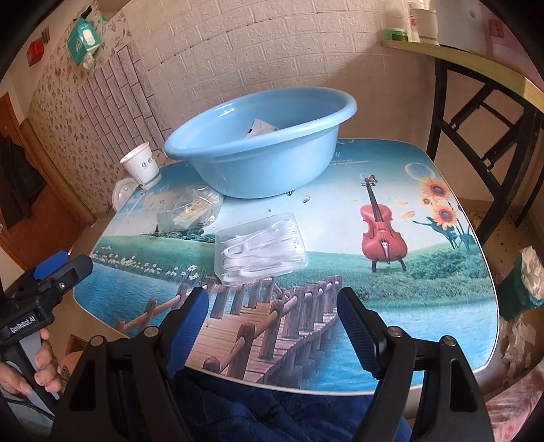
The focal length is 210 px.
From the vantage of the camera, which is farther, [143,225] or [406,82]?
[406,82]

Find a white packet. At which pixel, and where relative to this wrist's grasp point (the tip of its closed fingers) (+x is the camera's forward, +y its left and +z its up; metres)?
(260,128), offset (0.221, 0.023, 0.231)

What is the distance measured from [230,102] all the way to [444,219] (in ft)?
1.263

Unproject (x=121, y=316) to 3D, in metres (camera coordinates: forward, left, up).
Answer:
(0.185, 0.179, -0.098)

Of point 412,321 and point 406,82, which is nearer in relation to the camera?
point 412,321

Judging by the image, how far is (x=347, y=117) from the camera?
0.566ft

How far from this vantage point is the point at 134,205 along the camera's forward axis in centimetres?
35.1

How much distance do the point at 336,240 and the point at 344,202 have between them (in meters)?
0.057

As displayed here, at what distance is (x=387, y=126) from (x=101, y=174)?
1.786 m

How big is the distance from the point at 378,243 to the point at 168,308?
21.8 centimetres

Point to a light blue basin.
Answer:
(262,150)

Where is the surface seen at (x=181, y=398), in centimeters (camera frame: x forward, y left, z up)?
(12.5, 7.9, -14.3)

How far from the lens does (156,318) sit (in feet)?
0.581

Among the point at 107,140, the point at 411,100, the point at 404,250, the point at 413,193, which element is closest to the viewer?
the point at 404,250

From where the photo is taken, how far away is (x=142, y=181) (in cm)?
36.4

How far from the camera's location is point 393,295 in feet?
0.477

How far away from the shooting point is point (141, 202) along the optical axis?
350mm

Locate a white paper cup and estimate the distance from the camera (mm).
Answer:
[142,167], 342 mm

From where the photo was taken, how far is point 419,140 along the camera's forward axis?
2.005 feet

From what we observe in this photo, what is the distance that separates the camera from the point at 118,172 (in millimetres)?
1079
